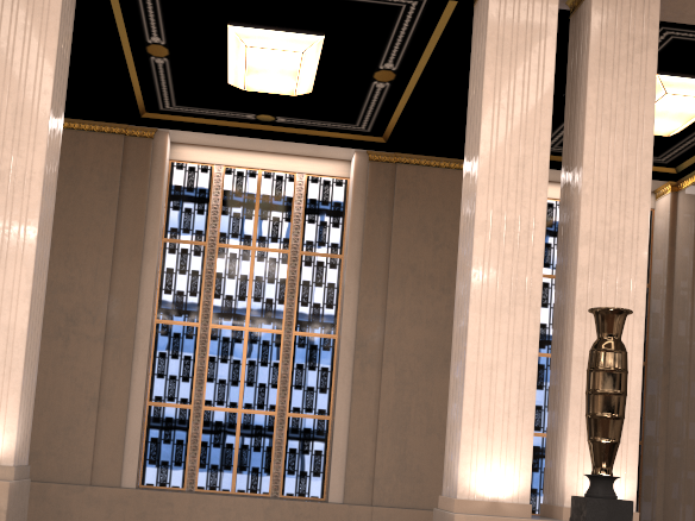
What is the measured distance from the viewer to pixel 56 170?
10384mm

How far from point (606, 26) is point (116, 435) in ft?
31.2

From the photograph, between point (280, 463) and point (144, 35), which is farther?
point (280, 463)

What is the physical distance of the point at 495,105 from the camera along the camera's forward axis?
408 inches

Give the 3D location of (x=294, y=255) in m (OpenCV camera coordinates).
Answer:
(-0.87, -0.08, 17.35)

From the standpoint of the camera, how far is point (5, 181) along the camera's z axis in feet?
31.8

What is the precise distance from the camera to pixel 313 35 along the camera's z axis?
42.7ft

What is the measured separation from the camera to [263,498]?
15646 mm

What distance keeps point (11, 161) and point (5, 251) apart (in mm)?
846

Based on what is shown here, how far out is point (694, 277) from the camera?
16.6 m

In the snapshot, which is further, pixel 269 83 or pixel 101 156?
pixel 101 156

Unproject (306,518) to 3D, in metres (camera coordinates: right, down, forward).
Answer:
(-0.62, 3.92, 15.66)

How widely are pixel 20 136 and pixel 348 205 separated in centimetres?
831

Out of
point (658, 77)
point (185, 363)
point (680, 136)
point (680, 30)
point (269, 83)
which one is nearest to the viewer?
point (680, 30)

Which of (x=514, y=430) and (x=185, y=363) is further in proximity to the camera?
(x=185, y=363)

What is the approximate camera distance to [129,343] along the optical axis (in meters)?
16.2

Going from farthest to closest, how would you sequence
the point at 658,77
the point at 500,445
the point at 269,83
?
the point at 269,83 → the point at 658,77 → the point at 500,445

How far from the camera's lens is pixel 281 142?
55.8 ft

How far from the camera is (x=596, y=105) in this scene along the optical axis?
1050 cm

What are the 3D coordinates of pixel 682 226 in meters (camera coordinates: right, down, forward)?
(5.45, -0.54, 17.26)

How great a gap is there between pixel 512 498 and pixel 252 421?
7746mm

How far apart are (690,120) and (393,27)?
4.58m

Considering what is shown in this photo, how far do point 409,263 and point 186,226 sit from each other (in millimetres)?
3709
